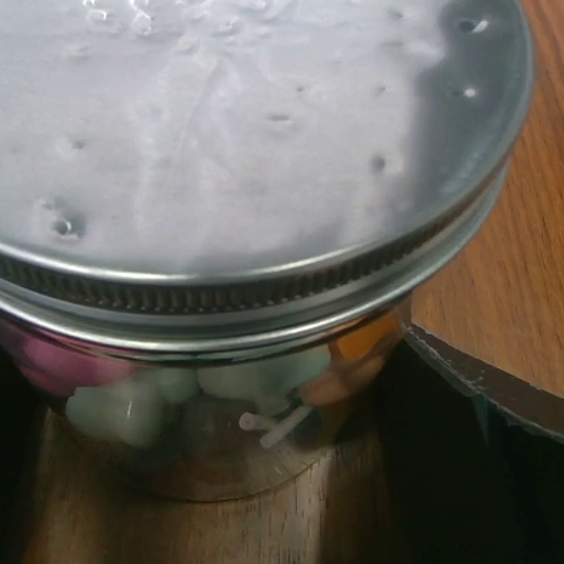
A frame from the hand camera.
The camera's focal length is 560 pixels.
By my estimate, the jar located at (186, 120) is 6.0 centimetres from the camera.
